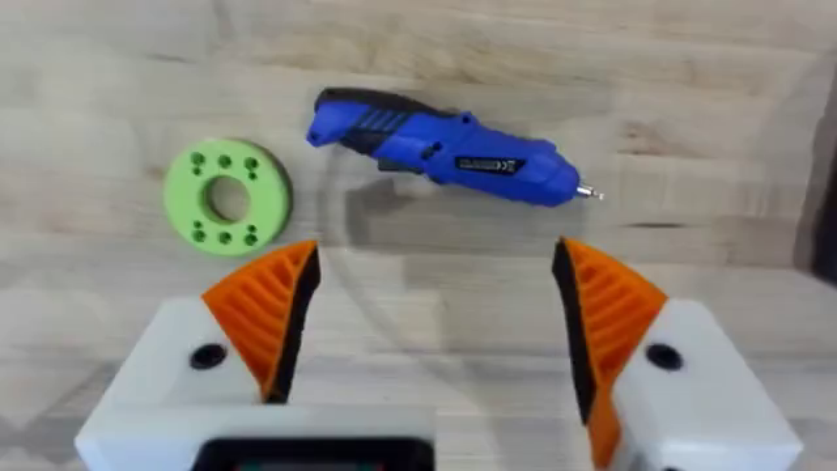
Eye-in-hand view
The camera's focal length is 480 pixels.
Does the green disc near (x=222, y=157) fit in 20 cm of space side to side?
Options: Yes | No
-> Yes
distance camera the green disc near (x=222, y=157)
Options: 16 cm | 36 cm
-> 36 cm
